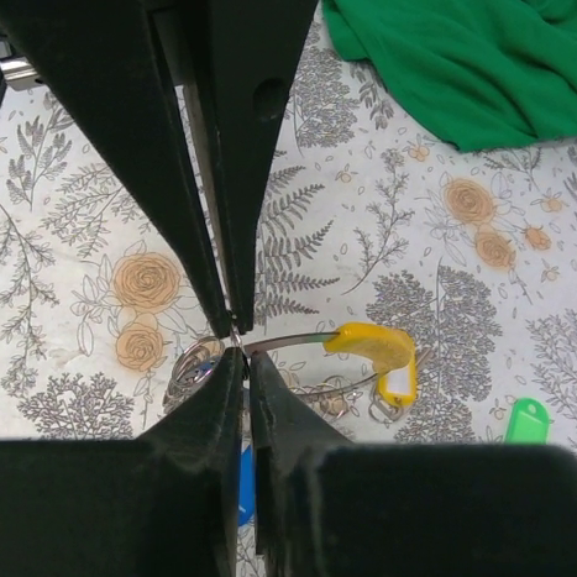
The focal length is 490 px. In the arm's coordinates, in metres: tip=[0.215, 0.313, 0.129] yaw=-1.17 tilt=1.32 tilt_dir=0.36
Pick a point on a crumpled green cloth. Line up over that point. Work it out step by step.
Crumpled green cloth: at (492, 62)
Where the gripper would land: (216, 433)
Gap right in the image ~ 0.196 m
Gap up in the image ~ 0.268 m
Image right, in the arm's axes = (cos(yaw), sin(yaw)) = (cos(-1.17), sin(-1.17)) = (0.390, -0.921)
Image up, in the arm's axes = (-sin(yaw), cos(yaw)) = (0.921, 0.390)
Move = gap right * image right + gap up * image up = 0.196 * (0.390, -0.921) + 0.268 * (0.921, 0.390) = (0.323, -0.076) m
New position = tip + move = (0.215, 0.313) + (0.323, -0.076) = (0.538, 0.237) m
Length of the move = sqrt(0.323**2 + (-0.076)**2) = 0.332 m
Lined up before the move (within 0.02 m)? 0.332 >= 0.02, so no
